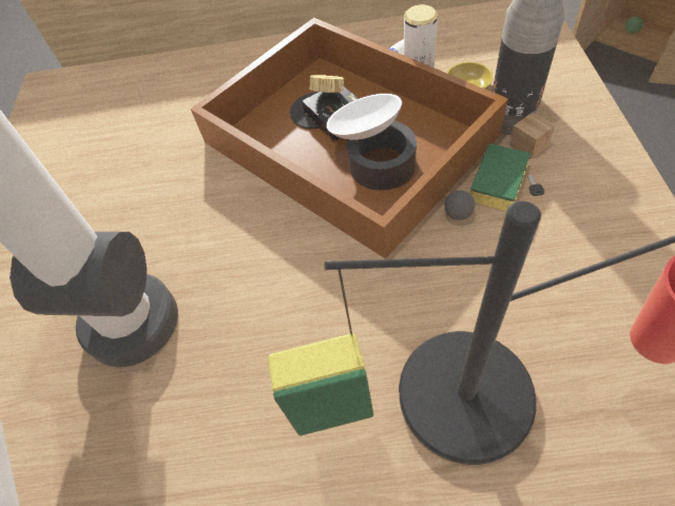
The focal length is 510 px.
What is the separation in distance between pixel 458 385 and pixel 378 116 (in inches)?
16.74

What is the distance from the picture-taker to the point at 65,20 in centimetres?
114.4

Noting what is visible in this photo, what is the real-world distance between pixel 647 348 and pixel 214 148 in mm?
697

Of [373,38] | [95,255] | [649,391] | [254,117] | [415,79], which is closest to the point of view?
[95,255]

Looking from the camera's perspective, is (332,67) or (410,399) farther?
(332,67)

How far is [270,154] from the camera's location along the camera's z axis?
75.2 centimetres

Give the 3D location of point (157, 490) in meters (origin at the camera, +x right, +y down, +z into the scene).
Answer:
(-0.204, 0.269, 0.577)

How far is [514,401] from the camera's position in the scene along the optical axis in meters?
0.58

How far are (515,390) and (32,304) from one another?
0.55 meters

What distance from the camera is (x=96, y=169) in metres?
0.88

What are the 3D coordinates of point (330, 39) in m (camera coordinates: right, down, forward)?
(-0.012, -0.389, 0.928)

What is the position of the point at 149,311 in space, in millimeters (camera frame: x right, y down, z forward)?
(-247, 77, 670)

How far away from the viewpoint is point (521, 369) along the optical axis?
59.7 cm

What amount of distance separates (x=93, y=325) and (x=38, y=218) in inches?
7.62

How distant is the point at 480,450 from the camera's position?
553 mm

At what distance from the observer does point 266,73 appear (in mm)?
900

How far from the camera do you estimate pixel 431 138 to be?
2.742 ft

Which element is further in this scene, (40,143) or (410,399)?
(40,143)

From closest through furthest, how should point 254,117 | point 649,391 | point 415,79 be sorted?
1. point 649,391
2. point 415,79
3. point 254,117

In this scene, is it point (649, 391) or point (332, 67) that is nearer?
point (649, 391)

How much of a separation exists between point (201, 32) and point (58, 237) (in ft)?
2.83

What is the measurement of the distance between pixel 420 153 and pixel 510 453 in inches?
18.30

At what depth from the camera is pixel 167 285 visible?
0.73 meters
